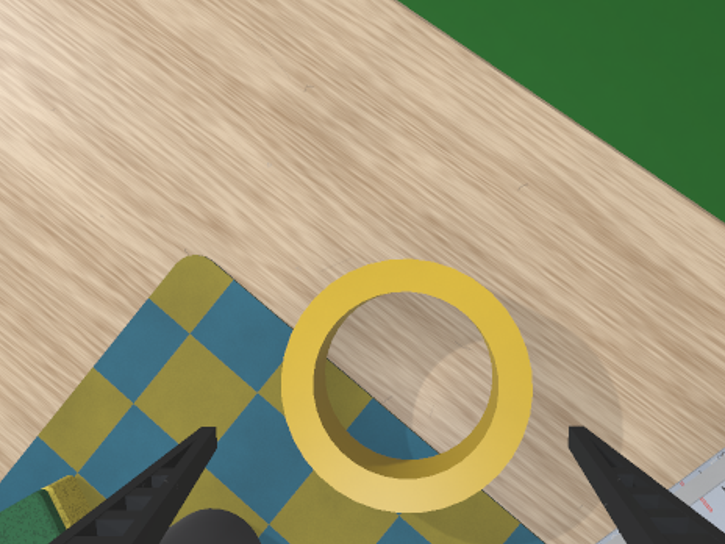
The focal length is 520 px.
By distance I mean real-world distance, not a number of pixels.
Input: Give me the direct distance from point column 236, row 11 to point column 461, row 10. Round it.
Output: 100 cm
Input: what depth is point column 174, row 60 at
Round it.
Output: 26 cm
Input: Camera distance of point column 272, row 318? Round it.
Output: 25 cm
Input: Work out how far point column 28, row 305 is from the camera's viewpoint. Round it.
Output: 27 cm
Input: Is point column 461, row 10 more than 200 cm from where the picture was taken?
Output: No
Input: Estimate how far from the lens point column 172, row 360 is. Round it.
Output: 25 cm
